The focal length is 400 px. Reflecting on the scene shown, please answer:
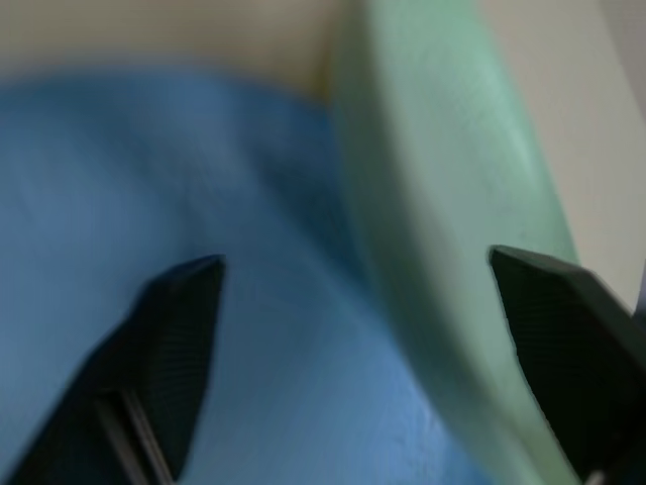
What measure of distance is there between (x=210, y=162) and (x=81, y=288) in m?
0.045

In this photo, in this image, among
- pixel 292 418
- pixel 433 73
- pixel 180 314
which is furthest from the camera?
pixel 433 73

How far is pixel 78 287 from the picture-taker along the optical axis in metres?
0.090

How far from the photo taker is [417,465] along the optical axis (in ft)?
0.487

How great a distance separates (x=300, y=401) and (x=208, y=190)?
7.0cm

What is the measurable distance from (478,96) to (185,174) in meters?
0.154

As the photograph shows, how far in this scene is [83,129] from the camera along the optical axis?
0.091 meters

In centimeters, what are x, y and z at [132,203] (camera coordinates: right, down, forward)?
(-4.6, -1.0, 9.8)

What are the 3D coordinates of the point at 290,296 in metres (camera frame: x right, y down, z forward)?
(-0.009, 0.017, 0.126)

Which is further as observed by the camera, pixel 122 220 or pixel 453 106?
pixel 453 106

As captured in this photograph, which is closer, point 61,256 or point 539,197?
point 61,256

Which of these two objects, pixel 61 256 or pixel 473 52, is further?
pixel 473 52

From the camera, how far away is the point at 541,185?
21.8 cm

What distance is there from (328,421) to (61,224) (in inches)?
3.81

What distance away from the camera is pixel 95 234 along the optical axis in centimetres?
9.3

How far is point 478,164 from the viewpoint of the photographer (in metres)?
0.193

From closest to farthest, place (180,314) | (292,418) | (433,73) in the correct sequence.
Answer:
(180,314), (292,418), (433,73)

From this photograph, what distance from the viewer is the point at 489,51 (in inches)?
7.64

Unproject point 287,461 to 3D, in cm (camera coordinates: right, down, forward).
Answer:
(-0.9, 6.5, 11.8)

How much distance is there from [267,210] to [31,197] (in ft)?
0.193

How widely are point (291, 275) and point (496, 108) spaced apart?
5.78 inches

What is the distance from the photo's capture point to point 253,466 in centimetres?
10.9

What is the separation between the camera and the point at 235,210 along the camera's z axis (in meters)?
0.115
